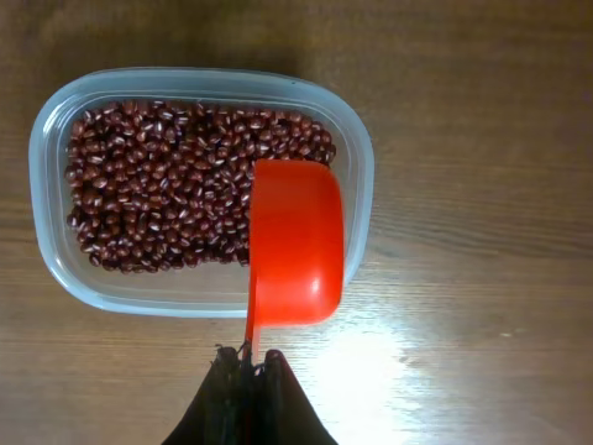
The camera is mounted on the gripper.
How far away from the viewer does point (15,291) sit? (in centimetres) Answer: Point (15,291) sits about 25.6cm away.
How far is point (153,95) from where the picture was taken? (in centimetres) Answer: Around 18.7cm.
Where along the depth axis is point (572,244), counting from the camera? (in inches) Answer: Its depth is about 12.3in.
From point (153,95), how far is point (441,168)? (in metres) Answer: I get 0.192m.
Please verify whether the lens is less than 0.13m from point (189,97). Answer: nope
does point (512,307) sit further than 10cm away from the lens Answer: yep
